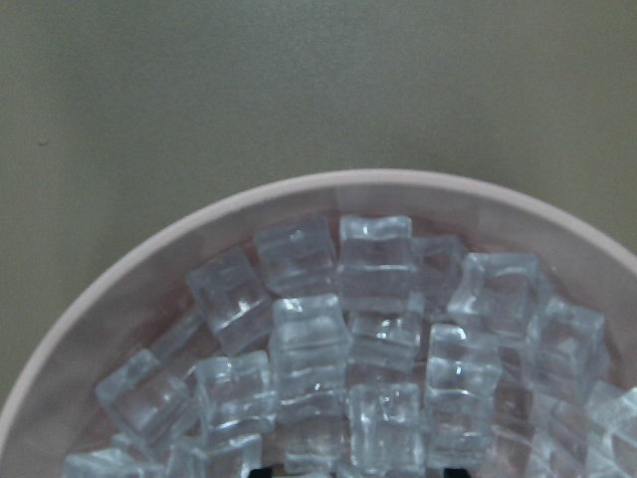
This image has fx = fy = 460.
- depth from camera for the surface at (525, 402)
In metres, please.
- 0.157 metres.
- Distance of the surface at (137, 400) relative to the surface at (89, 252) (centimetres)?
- 9.1 centimetres.
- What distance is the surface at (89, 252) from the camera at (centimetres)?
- 21.0 centimetres.
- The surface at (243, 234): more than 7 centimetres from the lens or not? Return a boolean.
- True
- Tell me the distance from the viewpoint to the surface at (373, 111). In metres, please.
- 0.208 metres.
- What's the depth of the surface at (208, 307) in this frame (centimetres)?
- 14.7 centimetres.
